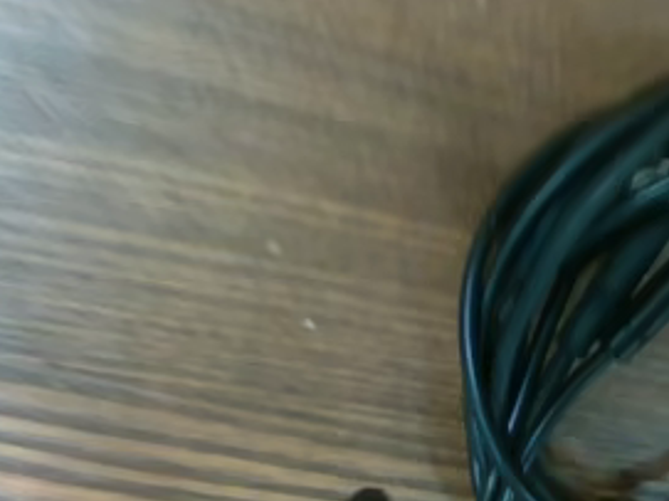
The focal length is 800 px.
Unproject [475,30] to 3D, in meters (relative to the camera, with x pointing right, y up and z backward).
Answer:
(0.025, 0.039, -0.140)

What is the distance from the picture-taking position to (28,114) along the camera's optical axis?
136mm

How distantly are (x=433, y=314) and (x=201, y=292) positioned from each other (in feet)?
0.136

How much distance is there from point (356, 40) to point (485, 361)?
0.060 meters

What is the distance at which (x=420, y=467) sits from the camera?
15.7 centimetres

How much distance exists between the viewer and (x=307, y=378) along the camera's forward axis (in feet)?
0.494

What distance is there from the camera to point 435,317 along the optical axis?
151 millimetres

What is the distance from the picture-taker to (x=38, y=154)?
13.8 centimetres

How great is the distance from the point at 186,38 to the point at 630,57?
0.258 ft

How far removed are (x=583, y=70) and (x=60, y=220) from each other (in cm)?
9.3

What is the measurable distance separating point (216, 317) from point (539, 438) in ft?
0.203

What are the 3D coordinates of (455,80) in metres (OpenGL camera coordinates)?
(0.022, 0.030, -0.141)

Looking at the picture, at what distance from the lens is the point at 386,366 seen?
0.151 meters

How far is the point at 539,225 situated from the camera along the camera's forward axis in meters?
0.139

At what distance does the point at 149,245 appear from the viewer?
0.142 m

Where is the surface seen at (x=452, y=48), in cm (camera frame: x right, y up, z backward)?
(2.1, 3.6, -14.0)

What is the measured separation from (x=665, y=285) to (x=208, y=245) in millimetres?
83

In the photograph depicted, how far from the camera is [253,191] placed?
0.466ft
